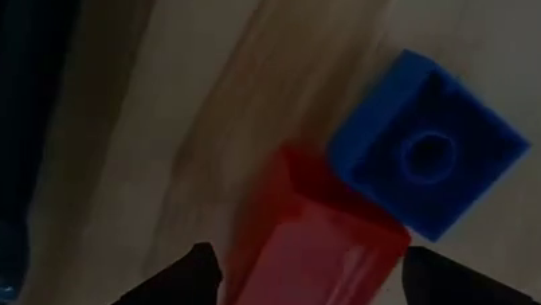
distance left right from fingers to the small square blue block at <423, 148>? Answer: Right by 0.8 in.
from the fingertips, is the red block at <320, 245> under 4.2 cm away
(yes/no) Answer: Yes.
